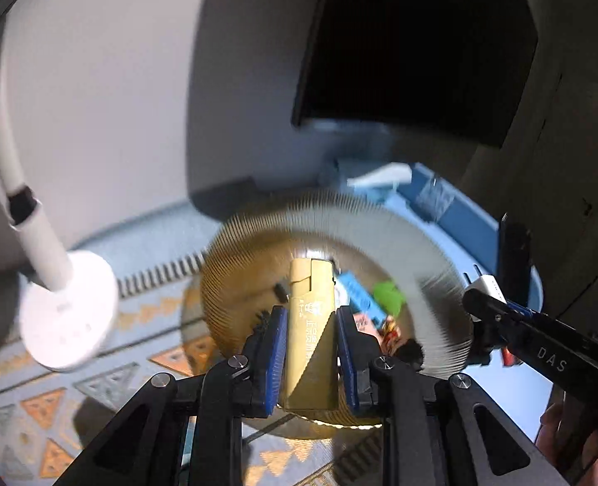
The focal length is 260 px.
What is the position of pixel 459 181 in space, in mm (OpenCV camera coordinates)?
(739, -289, 992)

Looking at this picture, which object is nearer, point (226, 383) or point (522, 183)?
point (226, 383)

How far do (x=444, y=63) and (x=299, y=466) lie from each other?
1.701 feet

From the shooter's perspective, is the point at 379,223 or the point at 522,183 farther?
the point at 522,183

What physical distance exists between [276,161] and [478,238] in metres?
0.387

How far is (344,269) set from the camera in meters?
0.326

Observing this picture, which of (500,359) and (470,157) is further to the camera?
(470,157)

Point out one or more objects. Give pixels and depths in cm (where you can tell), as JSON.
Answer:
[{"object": "ribbed amber bowl", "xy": [246, 261], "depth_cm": 27.4}, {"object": "lamp", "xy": [68, 315]}, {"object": "tan lighter", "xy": [310, 328], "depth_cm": 11.2}, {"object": "patterned mat", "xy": [62, 419]}]

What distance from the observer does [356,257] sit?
34.4 centimetres

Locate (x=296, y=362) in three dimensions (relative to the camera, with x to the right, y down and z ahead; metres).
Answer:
(-0.001, 0.052, 0.102)

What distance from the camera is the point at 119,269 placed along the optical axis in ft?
0.851

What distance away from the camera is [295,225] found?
1.046 ft

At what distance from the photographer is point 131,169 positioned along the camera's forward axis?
10.10 inches

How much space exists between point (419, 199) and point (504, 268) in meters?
0.282

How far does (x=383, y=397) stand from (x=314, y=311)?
57 mm

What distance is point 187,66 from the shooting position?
21.4 cm

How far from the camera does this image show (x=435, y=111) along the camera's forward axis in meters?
0.336

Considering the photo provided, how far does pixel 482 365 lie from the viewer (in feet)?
0.805
